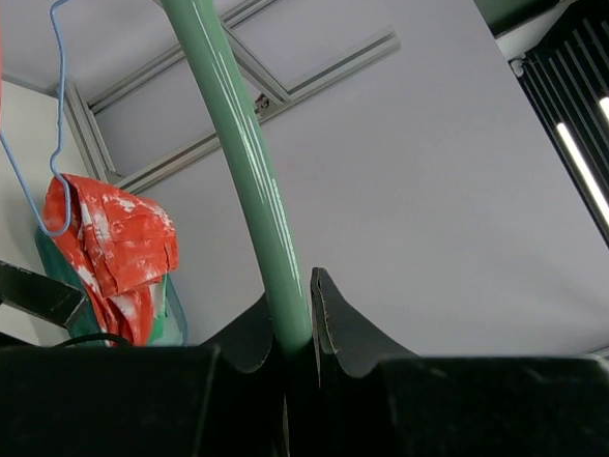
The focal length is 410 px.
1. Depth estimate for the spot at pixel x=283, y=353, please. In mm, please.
Estimated at 73 millimetres.
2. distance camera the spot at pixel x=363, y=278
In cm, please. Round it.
The camera is 92 centimetres from the spot at pixel x=363, y=278.
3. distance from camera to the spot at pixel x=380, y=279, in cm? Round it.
Roughly 91 centimetres.
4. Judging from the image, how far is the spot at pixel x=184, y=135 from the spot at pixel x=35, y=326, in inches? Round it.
It comes to 22 inches.
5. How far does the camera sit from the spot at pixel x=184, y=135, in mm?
The spot at pixel x=184, y=135 sits about 1028 millimetres away.
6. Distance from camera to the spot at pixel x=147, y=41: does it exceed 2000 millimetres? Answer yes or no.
No
